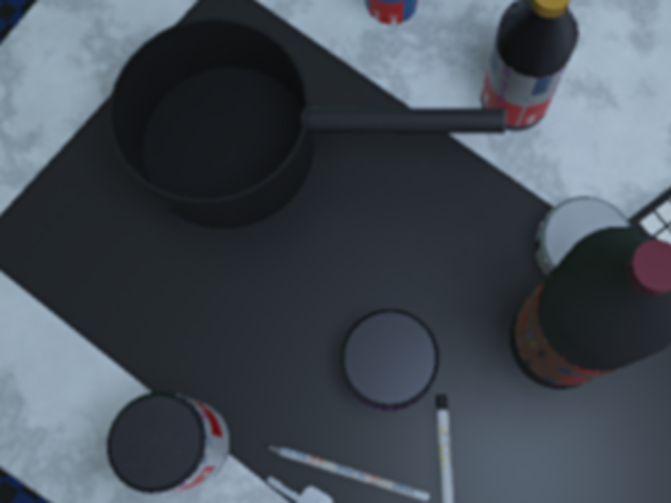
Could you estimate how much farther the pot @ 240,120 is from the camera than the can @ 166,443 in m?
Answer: 0.171
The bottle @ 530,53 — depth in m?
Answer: 0.694
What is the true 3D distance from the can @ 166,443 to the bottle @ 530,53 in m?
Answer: 0.411
